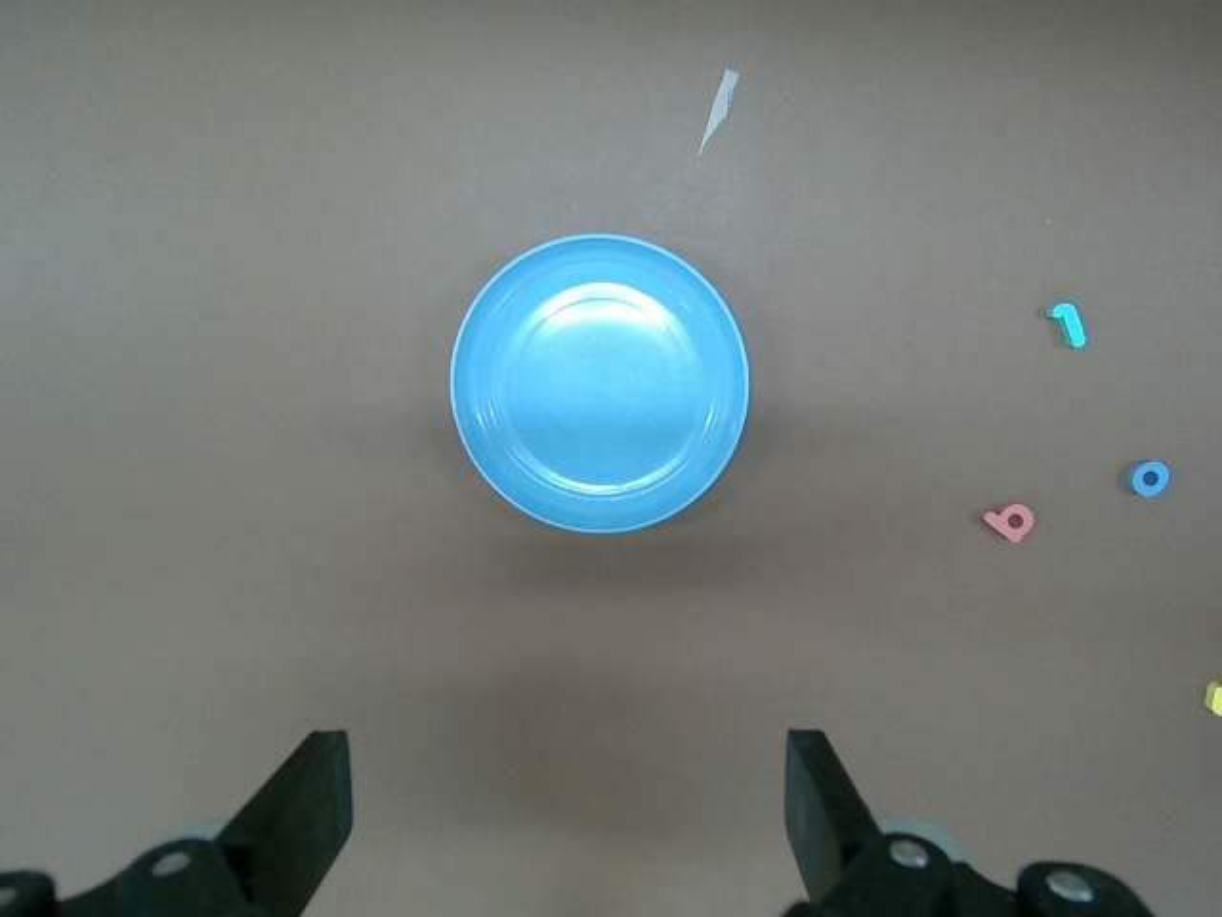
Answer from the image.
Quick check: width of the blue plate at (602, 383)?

The blue plate at (602, 383): about 19.8cm.

